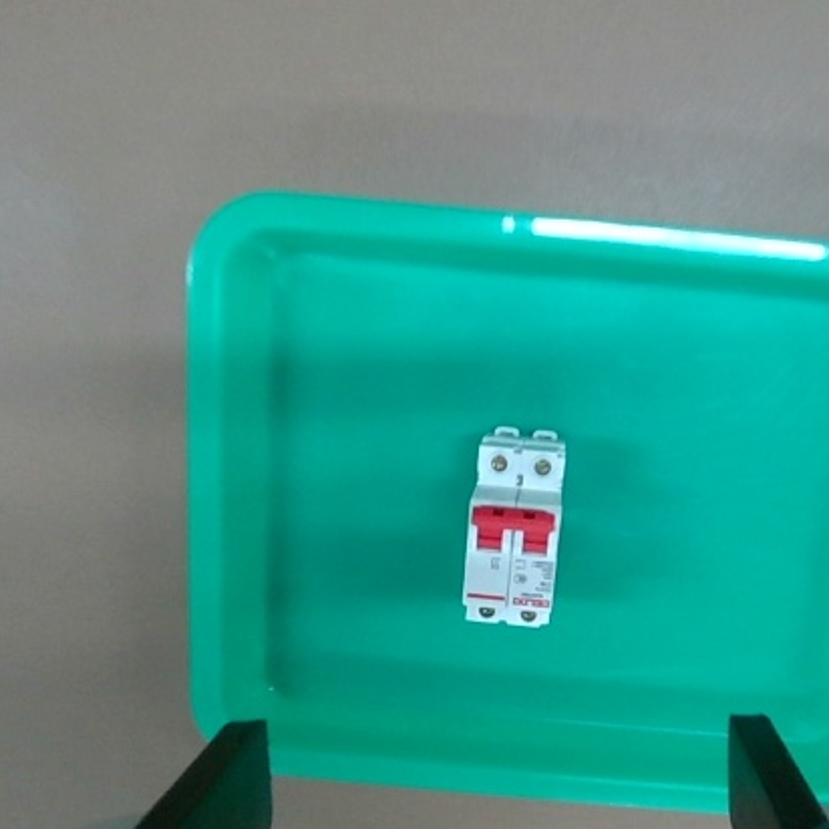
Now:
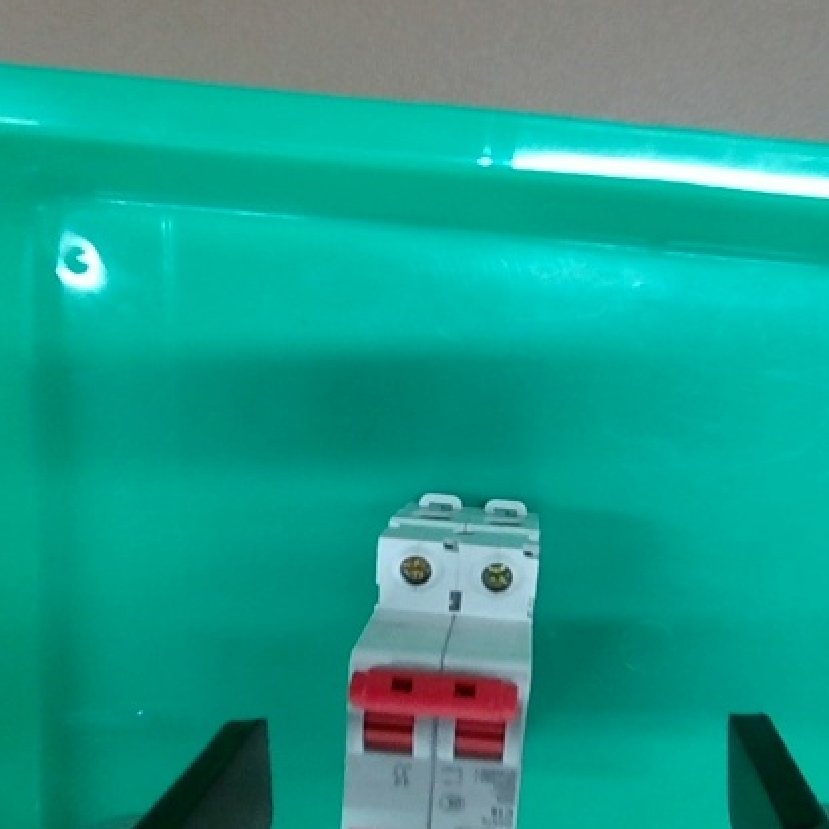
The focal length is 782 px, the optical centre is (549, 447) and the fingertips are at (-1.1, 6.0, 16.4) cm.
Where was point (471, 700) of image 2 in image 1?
[532, 521]
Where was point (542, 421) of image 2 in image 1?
[566, 384]
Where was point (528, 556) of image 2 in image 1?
[559, 457]
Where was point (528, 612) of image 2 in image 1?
[559, 487]
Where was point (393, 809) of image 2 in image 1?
[490, 581]
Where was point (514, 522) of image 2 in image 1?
[550, 441]
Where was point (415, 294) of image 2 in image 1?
[492, 311]
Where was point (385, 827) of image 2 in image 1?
[485, 591]
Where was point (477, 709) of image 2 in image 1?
[535, 525]
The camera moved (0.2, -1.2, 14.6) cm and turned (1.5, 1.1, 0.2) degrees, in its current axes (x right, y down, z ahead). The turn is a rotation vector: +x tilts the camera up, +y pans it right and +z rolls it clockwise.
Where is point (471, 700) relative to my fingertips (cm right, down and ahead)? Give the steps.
In image 1: (532, 521)
Lens distortion: small
Without the rotation = (532, 521) rotated by (-1.5, -1.1, -0.2) degrees = (517, 542)
Shift in y = 542 − 700 = -158 px
Pixels from centre = 542 − 447 = 95 px
Depth = (focal length × move down − pixels from centre × move ahead) ÷ shift = (782 × (-1.2) − 95 × 14.6) ÷ (-158) = (-938.4 − 1387) ÷ (-158) = -2325.4 ÷ (-158) = 14.7 cm
Right of the camera = (x − centre x) × depth ÷ focal length = (471 − 549) × 14.7 ÷ 782 = -1.5 cm
Down from the camera = (y − centre y) × depth ÷ focal length = (700 − 447) × 14.7 ÷ 782 = 4.8 cm
From the fingertips = (right, down, depth) − fingertips = (-1.5, 4.8, 14.7) − (-1.1, 6.0, 16.4) = (-0.4, -1.2, -1.7) cm
Is that point where the fingertips would close? maybe
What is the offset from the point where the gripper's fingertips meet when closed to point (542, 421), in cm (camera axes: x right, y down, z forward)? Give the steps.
In image 1: (566, 384)
Lens distortion: small, but the point shifts too little to triangulate reliably
Estimated depth ≈ 20.7 cm
Right of the camera = (x − centre x) × depth ÷ focal length = (542 − 549) × 20.7 ÷ 782 = -0.2 cm
Down from the camera = (y − centre y) × depth ÷ focal length = (421 − 447) × 20.7 ÷ 782 = -0.7 cm
From the fingertips = (right, down, depth) − fingertips = (-0.2, -0.7, 20.7) − (-1.1, 6.0, 16.4) = (0.9, -6.7, 4.3) cm
Is that point where the fingertips would close? no
